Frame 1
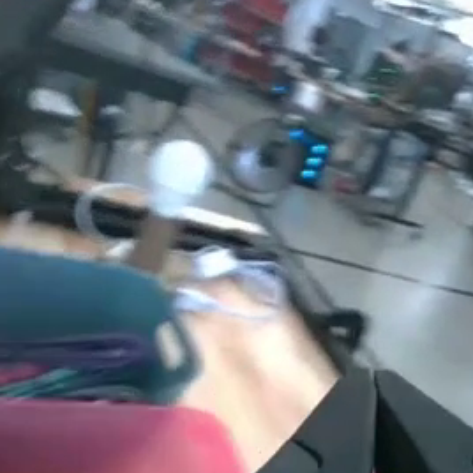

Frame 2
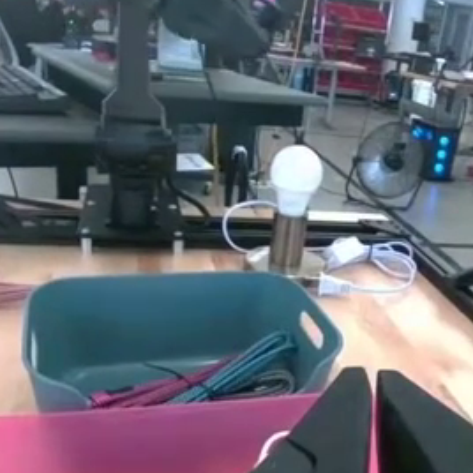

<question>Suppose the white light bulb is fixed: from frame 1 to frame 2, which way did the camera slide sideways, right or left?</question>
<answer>left</answer>
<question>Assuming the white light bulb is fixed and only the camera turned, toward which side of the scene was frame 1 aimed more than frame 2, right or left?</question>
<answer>right</answer>
